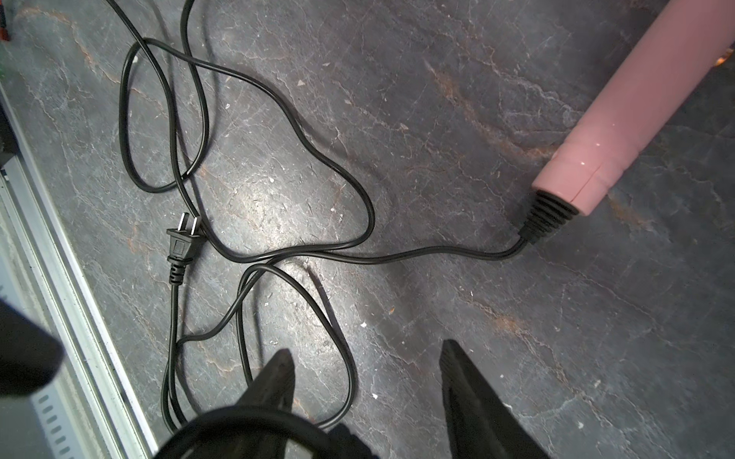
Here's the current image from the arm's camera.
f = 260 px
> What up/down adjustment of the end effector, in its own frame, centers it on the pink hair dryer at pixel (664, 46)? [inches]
Up 4.1 inches
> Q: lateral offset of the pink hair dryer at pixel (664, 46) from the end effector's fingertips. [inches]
Right 6.1 inches
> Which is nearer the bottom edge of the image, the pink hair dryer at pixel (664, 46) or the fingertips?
The fingertips
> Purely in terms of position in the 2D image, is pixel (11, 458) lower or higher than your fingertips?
Lower
